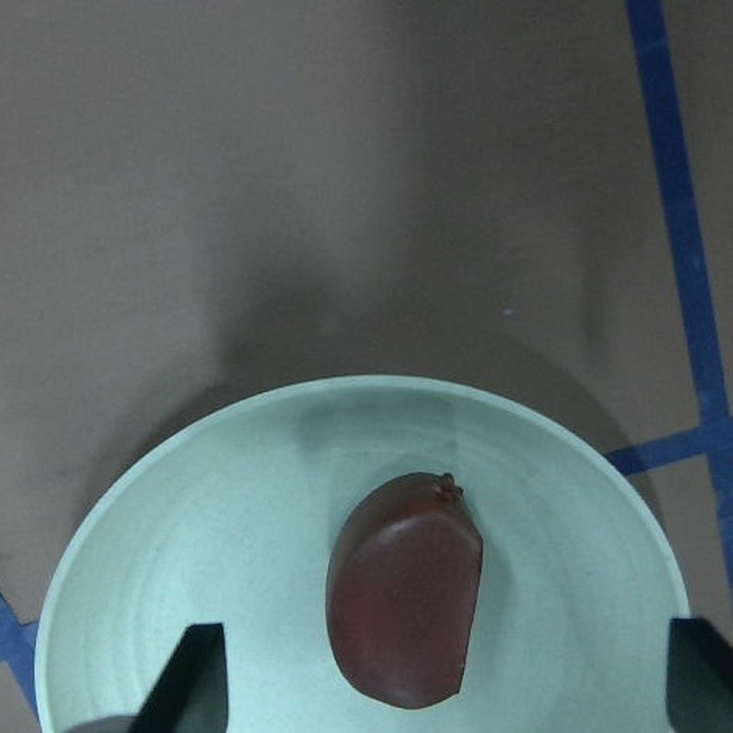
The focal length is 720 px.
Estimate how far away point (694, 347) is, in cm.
22.7
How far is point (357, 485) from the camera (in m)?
0.227
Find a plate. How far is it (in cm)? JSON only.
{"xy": [216, 530], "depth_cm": 22.8}
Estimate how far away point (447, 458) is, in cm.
22.6
